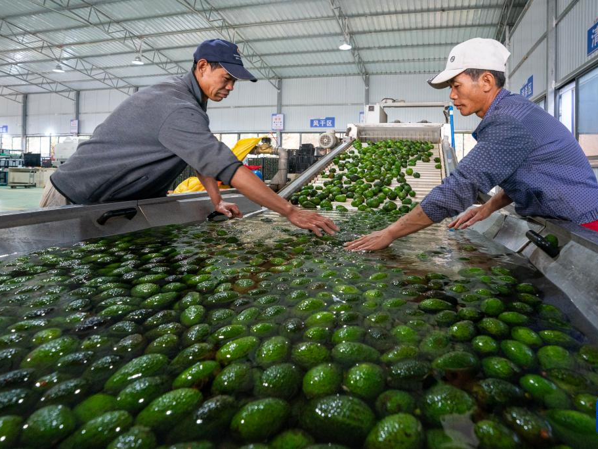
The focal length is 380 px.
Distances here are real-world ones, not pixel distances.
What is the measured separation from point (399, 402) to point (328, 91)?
2504 centimetres

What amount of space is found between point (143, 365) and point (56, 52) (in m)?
28.2

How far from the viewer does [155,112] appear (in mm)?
2790

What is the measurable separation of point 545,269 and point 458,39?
63.6ft

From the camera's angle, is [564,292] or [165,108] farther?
[165,108]

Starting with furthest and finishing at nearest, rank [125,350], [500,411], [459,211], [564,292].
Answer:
[459,211], [564,292], [125,350], [500,411]

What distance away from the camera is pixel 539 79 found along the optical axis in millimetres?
10819

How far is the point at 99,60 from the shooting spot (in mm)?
23844

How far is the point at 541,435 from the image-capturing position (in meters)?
0.80

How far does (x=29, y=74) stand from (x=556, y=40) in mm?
32282

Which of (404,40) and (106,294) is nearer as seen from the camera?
(106,294)

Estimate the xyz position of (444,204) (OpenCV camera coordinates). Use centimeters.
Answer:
(83, -11, 211)

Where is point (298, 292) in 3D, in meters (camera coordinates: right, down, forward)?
(0.00, 0.31, 1.73)

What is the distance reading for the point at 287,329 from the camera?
136 centimetres

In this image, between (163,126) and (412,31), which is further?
(412,31)

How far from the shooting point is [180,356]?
3.79 feet

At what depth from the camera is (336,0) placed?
15.3 metres

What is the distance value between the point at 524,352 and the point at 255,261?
1525mm

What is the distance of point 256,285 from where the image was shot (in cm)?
188

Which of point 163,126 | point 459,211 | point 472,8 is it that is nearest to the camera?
point 459,211

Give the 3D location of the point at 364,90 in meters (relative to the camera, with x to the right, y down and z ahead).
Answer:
(4.14, -8.40, 23.47)

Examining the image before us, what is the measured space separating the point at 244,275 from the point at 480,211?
81.3 inches

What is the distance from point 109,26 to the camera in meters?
18.9
